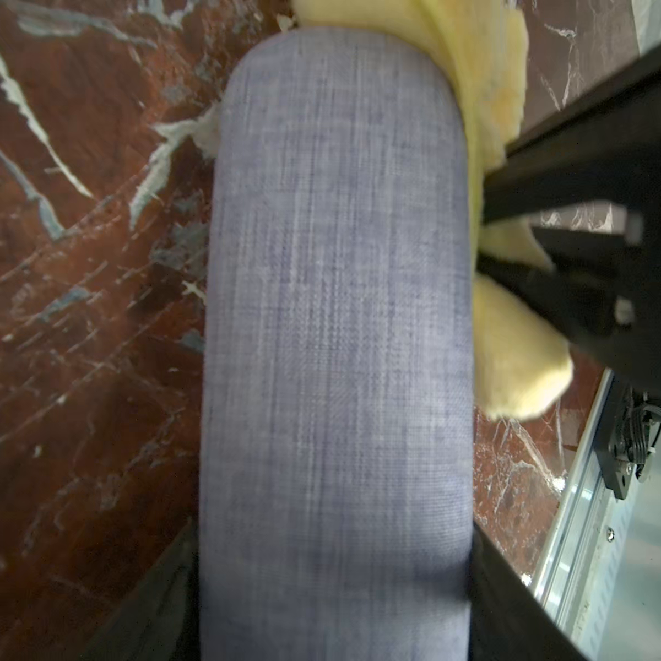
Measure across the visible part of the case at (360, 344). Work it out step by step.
True size: about 5.7 cm
Opposite edges: (206, 344), (472, 345)
Apparent size = sqrt((472 - 206)^2 + (345 - 344)^2) = 266 px
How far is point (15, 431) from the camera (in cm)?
7.6
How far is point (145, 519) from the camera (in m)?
0.091
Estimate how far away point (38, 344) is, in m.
0.079
